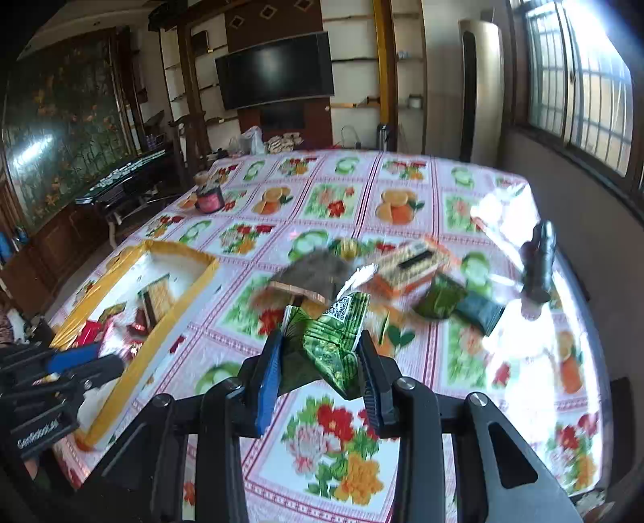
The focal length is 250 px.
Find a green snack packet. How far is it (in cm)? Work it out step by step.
Position in the image: (318, 347)
Endpoints: (284, 340), (356, 345)
Span in pixels = √((356 - 284)² + (345 - 340)²) = 72 px
Actual span ≈ 3.3 cm
Distance from the camera = focal length · actual span / span in pixels = 250 · 3.3 / 72 = 11.5 cm
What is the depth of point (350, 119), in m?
2.036
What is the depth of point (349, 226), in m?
0.390
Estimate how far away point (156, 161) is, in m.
1.444
